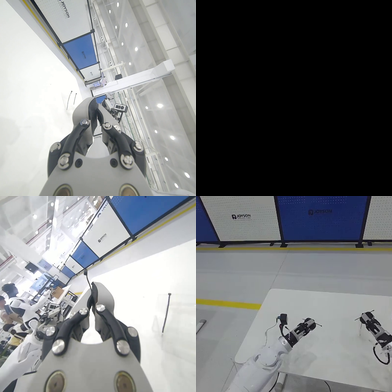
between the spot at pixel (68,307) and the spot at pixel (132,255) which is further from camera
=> The spot at pixel (68,307) is the farther one.
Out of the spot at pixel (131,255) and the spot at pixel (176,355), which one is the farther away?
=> The farther one is the spot at pixel (131,255).
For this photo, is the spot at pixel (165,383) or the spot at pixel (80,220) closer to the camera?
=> The nearer one is the spot at pixel (165,383).
